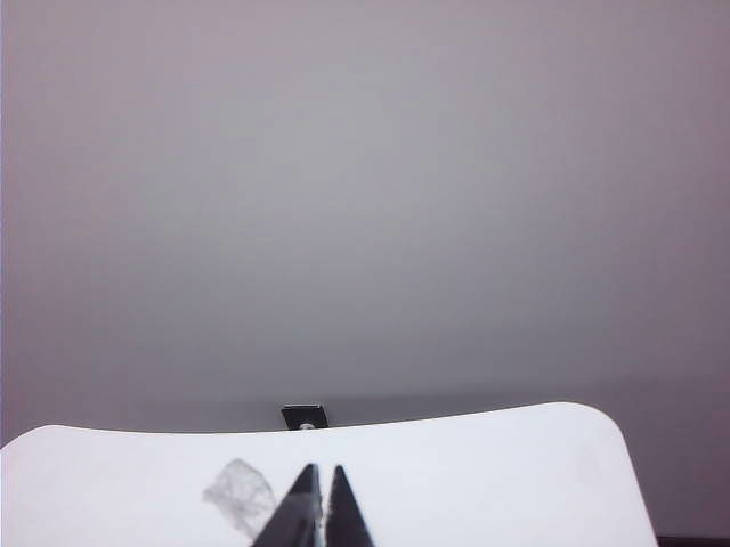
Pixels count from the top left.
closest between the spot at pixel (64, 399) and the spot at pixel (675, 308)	the spot at pixel (675, 308)
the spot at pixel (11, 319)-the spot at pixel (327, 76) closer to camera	the spot at pixel (327, 76)
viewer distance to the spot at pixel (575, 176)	70.6 cm
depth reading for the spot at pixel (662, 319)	79.0 cm
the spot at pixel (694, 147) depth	66.4 cm
